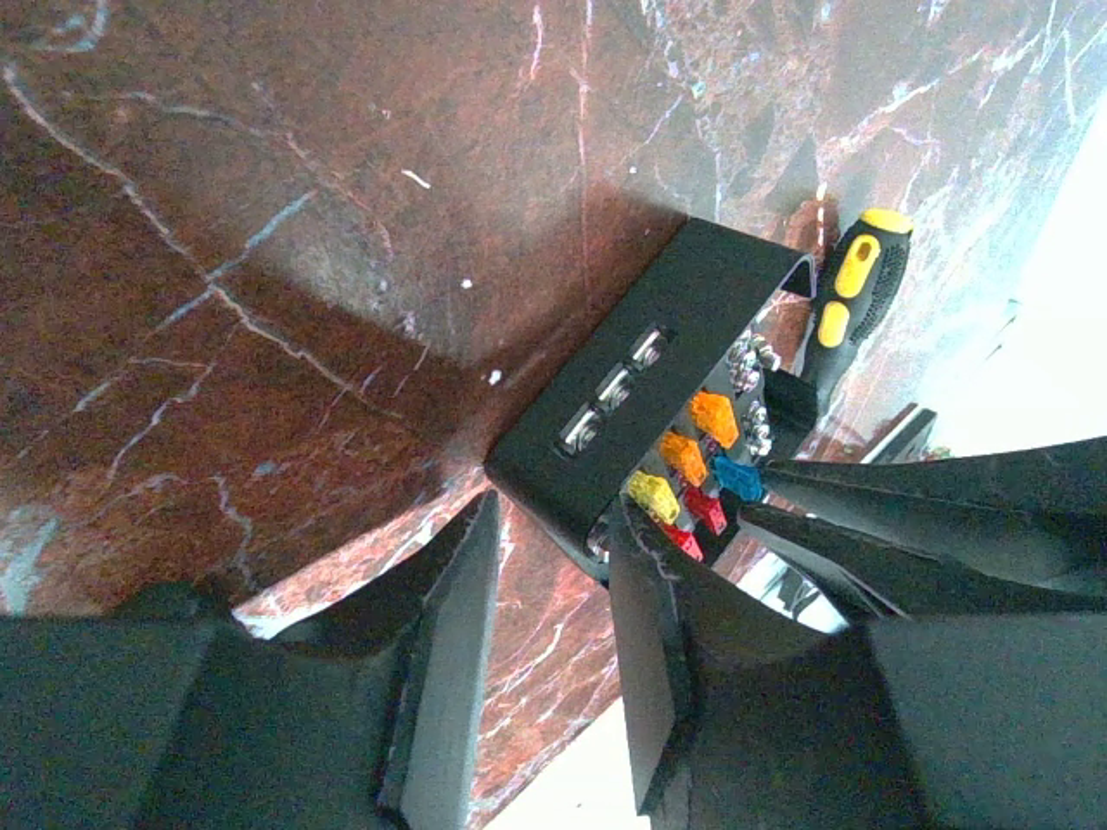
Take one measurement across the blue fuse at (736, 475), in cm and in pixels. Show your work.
True size ≈ 1.8 cm
Edge pixels: (711, 459), (763, 493)
Apparent size = √((763 - 711)² + (493 - 459)²) = 62 px
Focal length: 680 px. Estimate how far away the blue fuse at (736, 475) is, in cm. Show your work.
Depth = focal length × true size / apparent size = 680 × 1.8 / 62 = 19.7 cm
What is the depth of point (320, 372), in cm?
11.5
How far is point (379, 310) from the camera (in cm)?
11.8
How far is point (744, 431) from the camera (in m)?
0.197
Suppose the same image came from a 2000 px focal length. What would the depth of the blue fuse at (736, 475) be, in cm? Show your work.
Depth = focal length × true size / apparent size = 2000 × 1.8 / 62 = 58.1 cm
